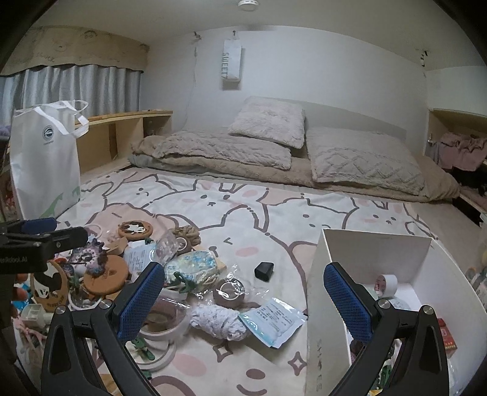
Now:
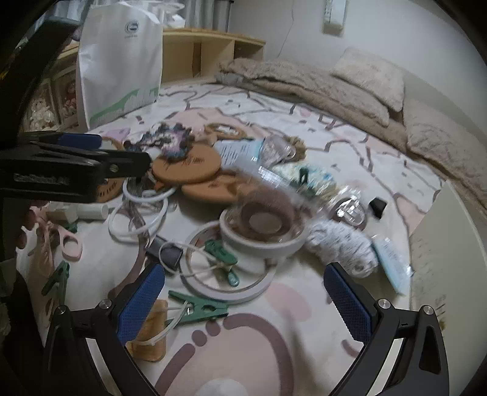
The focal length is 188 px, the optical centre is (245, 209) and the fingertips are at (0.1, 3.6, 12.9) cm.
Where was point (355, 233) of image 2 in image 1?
[221, 312]
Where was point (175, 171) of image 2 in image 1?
[99, 285]
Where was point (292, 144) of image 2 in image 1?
[183, 235]
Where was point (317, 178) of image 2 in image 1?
[201, 265]
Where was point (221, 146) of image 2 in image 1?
[128, 252]
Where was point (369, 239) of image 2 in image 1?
[236, 313]
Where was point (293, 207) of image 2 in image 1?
[172, 305]
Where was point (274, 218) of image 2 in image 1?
[160, 315]
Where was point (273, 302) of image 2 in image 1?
[178, 366]
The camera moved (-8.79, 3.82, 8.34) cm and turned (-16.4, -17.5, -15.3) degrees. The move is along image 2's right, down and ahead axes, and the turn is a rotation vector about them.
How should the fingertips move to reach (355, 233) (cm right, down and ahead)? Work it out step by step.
Same point in image 1: (221, 312)
Lens distortion: too large to triangulate
Estimated depth ≈ 15.1 cm
Right of the camera ≈ 10.1 cm
Down from the camera ≈ 2.2 cm
Offset = (right, down, depth) − fingertips = (10.1, 2.2, 15.1) − (0.1, 3.6, 12.9) = (10.0, -1.4, 2.2) cm
Between the fingers? no
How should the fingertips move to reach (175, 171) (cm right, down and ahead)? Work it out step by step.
Same point in image 1: (99, 285)
Lens distortion: too large to triangulate
Estimated depth ≈ 21.7 cm
Right of the camera ≈ -8.6 cm
Down from the camera ≈ -4.6 cm
Offset = (right, down, depth) − fingertips = (-8.6, -4.6, 21.7) − (0.1, 3.6, 12.9) = (-8.7, -8.2, 8.8) cm
Between the fingers? no
